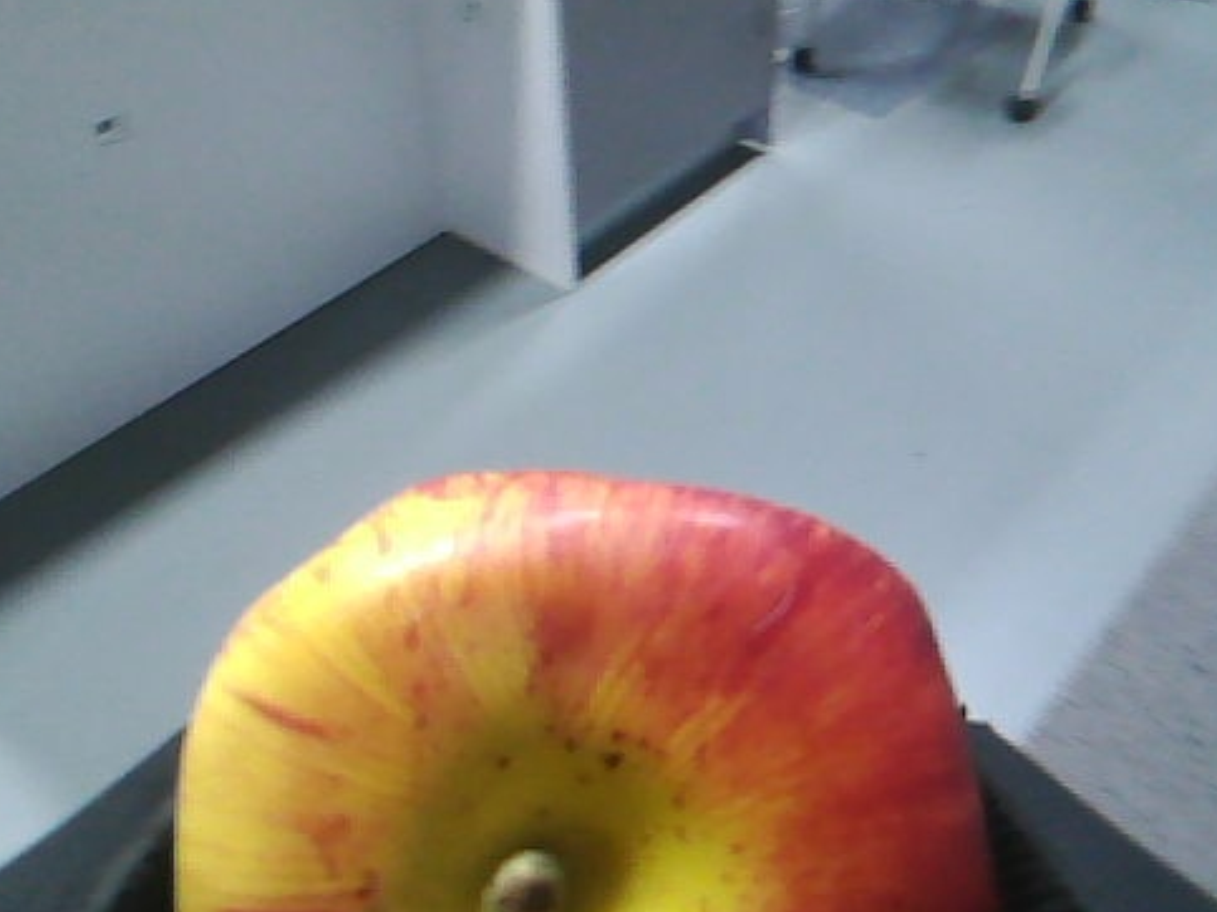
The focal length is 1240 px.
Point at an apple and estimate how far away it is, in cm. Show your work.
Location: (585, 832)
Edge pixels: (177, 803), (978, 803)
Apparent span = 978 − 177 = 801 px
Physical span ≈ 5.8 cm
Distance from the camera = focal length × physical span / apparent span = 1240 × 5.8 / 801 = 9.0 cm
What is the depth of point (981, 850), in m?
0.091
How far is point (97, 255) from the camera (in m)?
1.773
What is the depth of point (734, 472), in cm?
182.2
